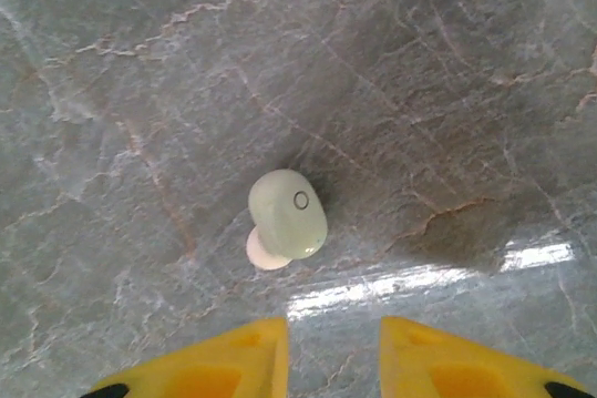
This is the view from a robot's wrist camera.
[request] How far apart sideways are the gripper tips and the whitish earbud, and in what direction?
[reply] Just about 1 cm to the left.
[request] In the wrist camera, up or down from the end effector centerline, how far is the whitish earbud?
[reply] 2 cm up relative to the gripper axis.
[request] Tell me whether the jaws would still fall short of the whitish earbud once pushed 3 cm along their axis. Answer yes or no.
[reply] No.
